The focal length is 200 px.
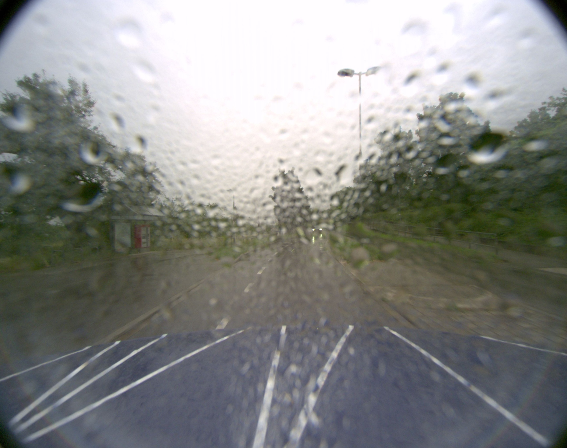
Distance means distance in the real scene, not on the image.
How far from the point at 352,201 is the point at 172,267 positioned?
6816cm

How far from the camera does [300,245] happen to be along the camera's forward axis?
14.5m

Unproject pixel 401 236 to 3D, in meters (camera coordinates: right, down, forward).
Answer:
(9.76, 0.86, 16.63)

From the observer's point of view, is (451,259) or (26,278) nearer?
(26,278)

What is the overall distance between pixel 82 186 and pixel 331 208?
6496 centimetres

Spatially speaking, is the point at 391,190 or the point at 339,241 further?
the point at 391,190

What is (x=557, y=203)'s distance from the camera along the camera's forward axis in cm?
968

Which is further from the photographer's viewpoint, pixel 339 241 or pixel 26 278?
pixel 339 241

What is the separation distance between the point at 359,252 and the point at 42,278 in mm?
11799

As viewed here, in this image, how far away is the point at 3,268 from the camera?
25.1ft

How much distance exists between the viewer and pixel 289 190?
30728 mm

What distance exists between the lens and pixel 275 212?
31.8 m

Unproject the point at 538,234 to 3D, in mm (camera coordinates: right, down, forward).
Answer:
(11196, 367, 8781)

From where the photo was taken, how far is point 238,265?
866 cm

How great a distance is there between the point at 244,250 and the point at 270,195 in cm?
2100

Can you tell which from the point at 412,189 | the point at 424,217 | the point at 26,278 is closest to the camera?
the point at 26,278

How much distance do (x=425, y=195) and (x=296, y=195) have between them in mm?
19185

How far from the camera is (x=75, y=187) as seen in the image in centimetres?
1086

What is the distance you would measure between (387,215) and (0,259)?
33651mm

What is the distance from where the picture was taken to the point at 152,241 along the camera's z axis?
15925 millimetres

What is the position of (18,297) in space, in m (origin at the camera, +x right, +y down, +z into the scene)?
(-6.58, 1.75, 4.92)

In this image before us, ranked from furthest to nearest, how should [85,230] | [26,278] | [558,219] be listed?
[85,230] → [558,219] → [26,278]

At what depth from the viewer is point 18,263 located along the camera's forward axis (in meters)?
8.25
